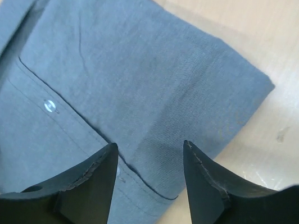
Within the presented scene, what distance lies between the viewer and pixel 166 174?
0.187 m

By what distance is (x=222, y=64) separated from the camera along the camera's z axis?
0.165 metres

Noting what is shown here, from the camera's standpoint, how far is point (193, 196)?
4.07 inches

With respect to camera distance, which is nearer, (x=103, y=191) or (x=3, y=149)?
(x=103, y=191)

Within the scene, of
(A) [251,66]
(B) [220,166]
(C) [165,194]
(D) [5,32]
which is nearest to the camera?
(B) [220,166]

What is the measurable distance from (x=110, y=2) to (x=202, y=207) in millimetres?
172

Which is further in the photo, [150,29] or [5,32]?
[5,32]

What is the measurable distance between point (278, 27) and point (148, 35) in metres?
0.102

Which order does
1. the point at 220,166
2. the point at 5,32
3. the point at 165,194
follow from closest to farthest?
the point at 220,166 < the point at 165,194 < the point at 5,32

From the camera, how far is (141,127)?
7.63 inches

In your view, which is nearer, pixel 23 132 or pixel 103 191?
pixel 103 191

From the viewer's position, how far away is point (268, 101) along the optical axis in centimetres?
17.9

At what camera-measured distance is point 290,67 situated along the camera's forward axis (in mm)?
170

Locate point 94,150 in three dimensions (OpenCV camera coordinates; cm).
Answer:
(-5.0, 3.5, 20.3)

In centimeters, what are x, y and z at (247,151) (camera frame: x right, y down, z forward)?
(8.5, 3.4, 18.9)

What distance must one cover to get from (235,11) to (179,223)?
0.202 metres

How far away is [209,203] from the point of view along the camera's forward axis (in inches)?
2.79

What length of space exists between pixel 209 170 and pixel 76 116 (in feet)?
0.491

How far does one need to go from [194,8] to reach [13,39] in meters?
0.177

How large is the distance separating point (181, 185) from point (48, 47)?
171 millimetres

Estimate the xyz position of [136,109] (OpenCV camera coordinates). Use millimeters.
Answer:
(-11, -2, 194)

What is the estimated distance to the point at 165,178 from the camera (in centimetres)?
18.8

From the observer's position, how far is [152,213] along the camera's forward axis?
0.194 m
